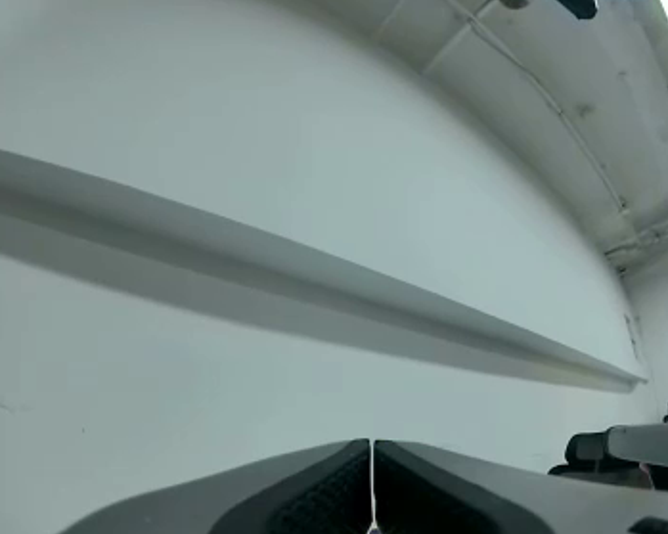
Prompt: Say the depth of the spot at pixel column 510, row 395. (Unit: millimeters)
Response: 999 mm

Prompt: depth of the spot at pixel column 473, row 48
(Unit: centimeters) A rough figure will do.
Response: 149 cm

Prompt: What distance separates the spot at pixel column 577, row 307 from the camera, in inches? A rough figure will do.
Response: 56 in

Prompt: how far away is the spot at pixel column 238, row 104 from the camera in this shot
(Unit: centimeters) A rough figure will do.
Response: 74 cm

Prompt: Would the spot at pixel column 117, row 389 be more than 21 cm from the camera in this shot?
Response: yes

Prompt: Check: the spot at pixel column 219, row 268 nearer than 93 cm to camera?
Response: yes

